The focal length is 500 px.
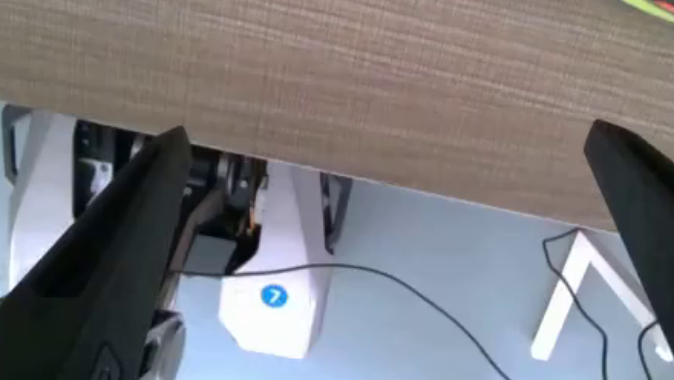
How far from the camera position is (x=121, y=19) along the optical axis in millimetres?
243

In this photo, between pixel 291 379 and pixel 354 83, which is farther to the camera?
pixel 291 379

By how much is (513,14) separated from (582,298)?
3.759 feet

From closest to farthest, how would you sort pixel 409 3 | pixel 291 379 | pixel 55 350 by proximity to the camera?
pixel 55 350 < pixel 409 3 < pixel 291 379

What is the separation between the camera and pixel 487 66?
0.795 feet

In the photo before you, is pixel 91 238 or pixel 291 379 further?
pixel 291 379

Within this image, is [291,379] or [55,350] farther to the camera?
[291,379]

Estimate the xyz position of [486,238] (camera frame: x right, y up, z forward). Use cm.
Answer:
(34.3, -10.9, 114.0)

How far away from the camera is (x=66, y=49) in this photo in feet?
0.820

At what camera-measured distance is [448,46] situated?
0.240 meters

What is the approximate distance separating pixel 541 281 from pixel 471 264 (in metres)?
0.176

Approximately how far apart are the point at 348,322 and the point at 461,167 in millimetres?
1044

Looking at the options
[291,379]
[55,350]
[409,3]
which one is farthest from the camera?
[291,379]

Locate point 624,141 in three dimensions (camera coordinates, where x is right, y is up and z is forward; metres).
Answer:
(0.066, 0.011, 0.112)

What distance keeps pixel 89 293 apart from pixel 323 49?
0.627ft

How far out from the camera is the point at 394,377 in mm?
1313

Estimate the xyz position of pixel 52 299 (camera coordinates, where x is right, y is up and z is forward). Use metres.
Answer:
(-0.041, -0.016, 0.074)

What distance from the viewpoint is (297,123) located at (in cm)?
25.8

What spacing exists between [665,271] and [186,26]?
0.223 metres

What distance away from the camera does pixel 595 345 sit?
1.250m

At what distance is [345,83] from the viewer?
9.82 inches

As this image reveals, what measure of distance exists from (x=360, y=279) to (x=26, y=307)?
115.1 cm

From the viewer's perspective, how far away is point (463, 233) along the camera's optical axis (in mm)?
1139
